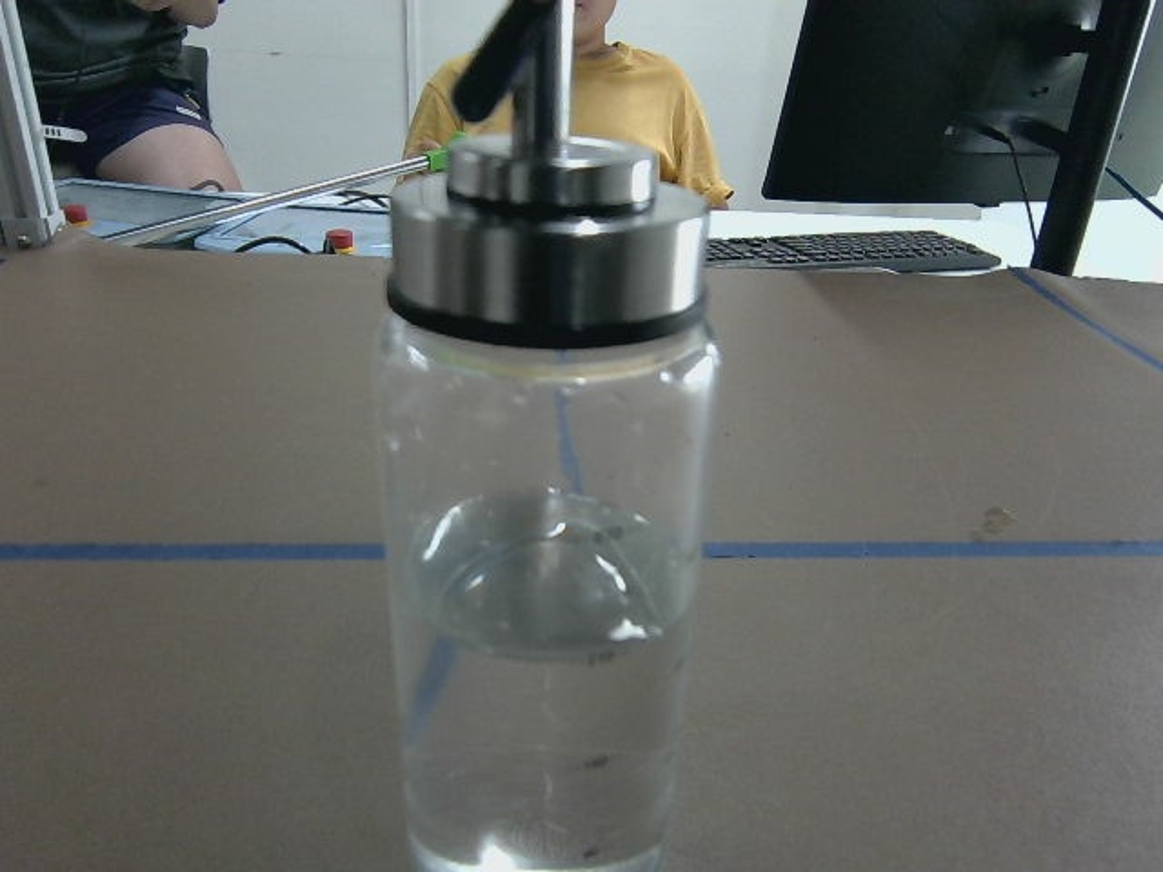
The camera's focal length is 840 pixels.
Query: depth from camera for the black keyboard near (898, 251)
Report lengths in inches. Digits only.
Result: 44.2
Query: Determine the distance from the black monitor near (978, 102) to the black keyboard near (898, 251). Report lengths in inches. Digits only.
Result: 13.4
